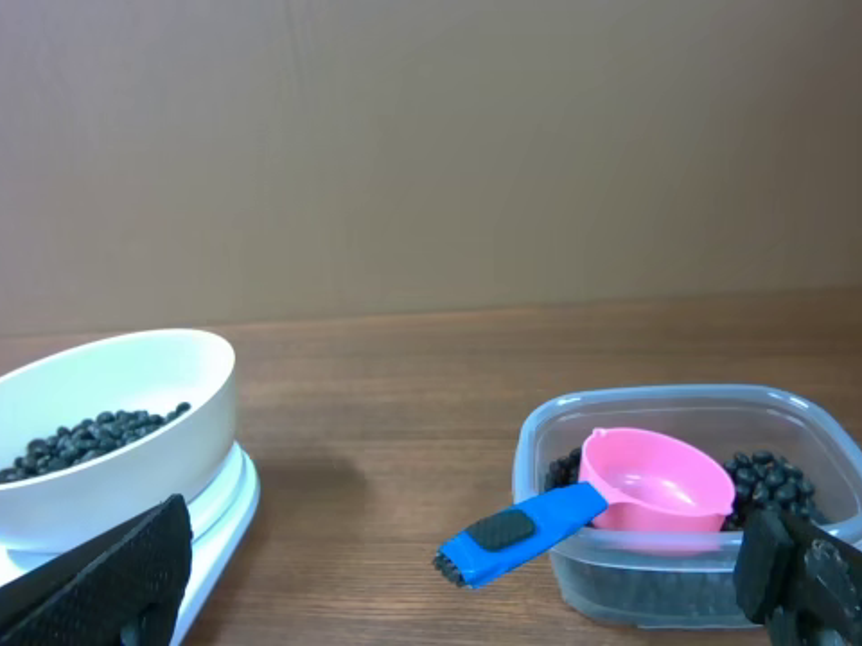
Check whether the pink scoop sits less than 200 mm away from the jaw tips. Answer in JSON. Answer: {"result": false}
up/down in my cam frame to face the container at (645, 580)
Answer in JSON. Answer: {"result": "down"}
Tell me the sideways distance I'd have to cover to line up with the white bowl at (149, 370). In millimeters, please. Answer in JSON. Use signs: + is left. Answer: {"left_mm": 235}
